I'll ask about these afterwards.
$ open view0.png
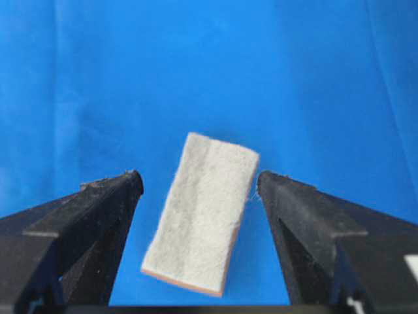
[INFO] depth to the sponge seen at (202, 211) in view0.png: 30cm
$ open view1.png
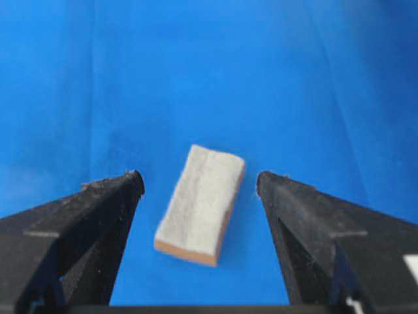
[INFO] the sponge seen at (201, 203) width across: 6cm
